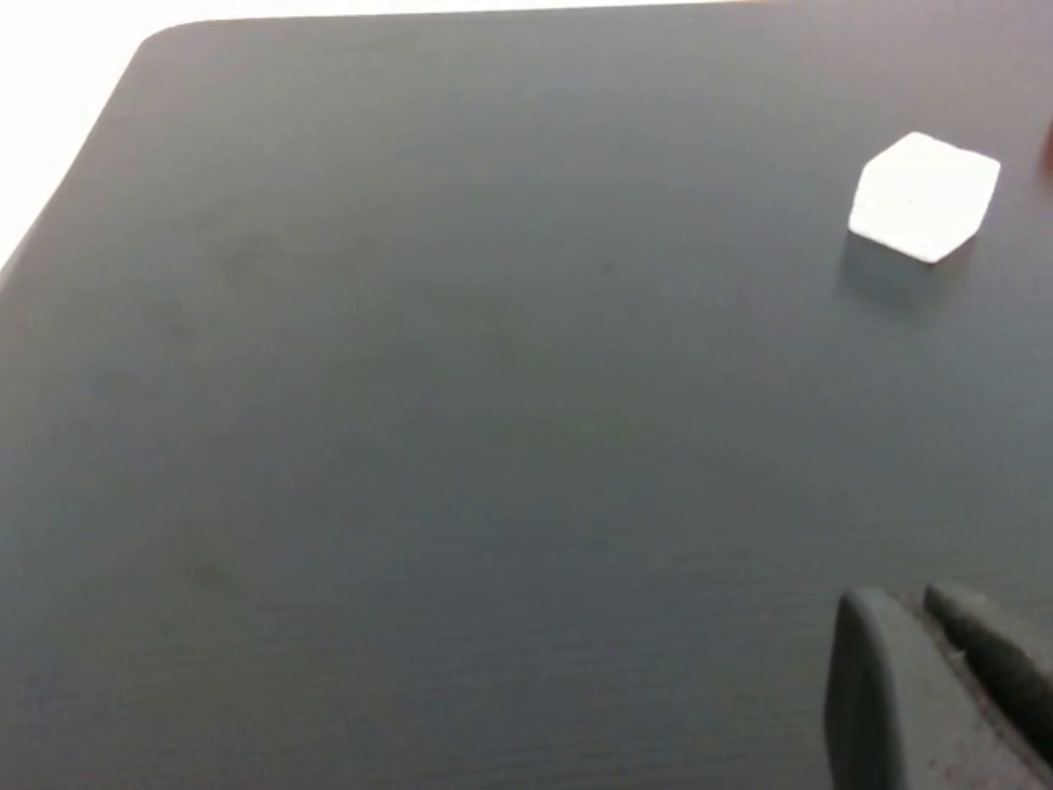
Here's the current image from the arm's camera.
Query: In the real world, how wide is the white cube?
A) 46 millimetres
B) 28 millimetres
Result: A
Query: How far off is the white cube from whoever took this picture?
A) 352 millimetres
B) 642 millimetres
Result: A
